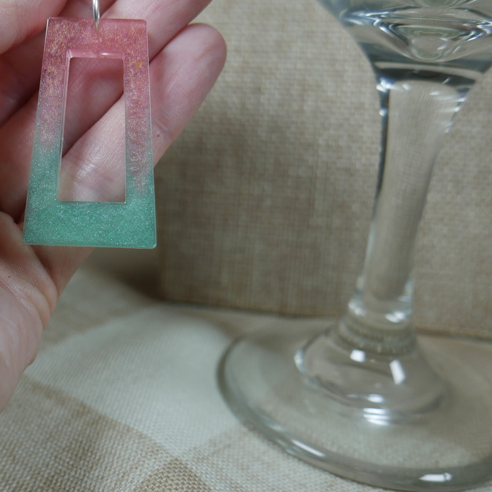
**Please work out how wide the glass stem is. I need it in centimeters.**
1.1 centimetres.

**Figure out the length of the glass stem. I need it in centimeters.**
6.2 centimetres.

**Estimate, in the real 3D scene, the distance from the glass base @ column 371, row 415 to the earring @ column 51, row 126. I need it in centimeters.**
9.3 centimetres.

**Let me know the depth of the glass base. I need it in centimeters.**
22.2 centimetres.

